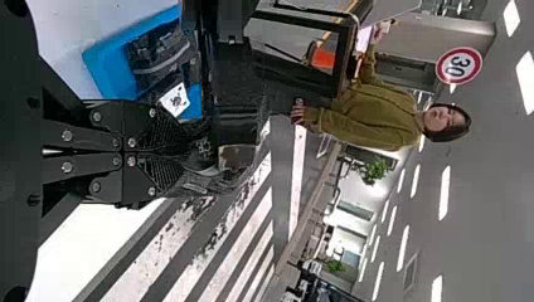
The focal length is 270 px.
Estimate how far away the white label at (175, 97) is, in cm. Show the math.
Actual size ≈ 5.0 cm
Opposite edges: (169, 90), (184, 109)
Size in pixels = √((184 − 169)² + (109 − 90)²) = 24 px
Distance from the camera = focal length × actual size / size in pixels = 270 × 5.0 / 24 = 56.2 cm
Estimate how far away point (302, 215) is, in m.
7.27
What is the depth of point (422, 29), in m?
4.53
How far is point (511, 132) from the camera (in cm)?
343.0
